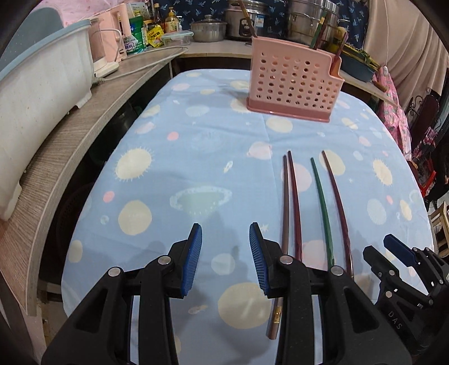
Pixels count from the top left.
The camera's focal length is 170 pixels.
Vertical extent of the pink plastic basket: 14.0cm.
